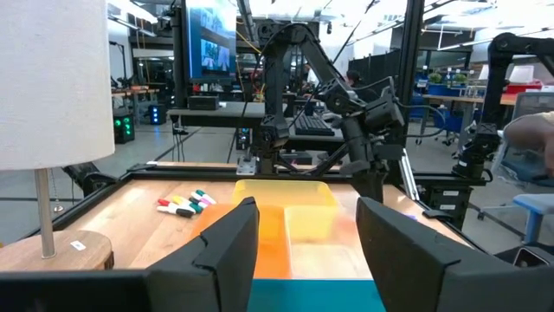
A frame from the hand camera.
Question: What's the distance from my viewpoint to the point at (157, 109), in inches? No need to be exact. Don't use digits.
Answer: two hundred fourteen inches

Question: Estimate how far the point at (157, 109) lies from the point at (104, 194) in the physical scene. (Unit: inches) No need to be exact. Don't use digits.
Answer: two hundred nine inches

Question: how much further back is the point at (104, 194) compared to the point at (109, 276)
(Unit: inches) No need to be exact. Don't use digits.
Answer: twenty-three inches

Question: Distance, the point at (179, 176) to the point at (415, 285), in inches? No need to be exact. Don't use digits.
Answer: thirty inches

Question: Who's closer to the camera, the point at (179, 176) or the point at (514, 211)?
Answer: the point at (179, 176)

Question: Work out how far the point at (514, 211) is from the point at (16, 204). (Unit: inches) No need to be exact. Don't use digits.
Answer: one hundred seventy-five inches

Question: The point at (16, 204) — depth, in inches? No need to be exact. Don't use digits.
Answer: ninety-five inches

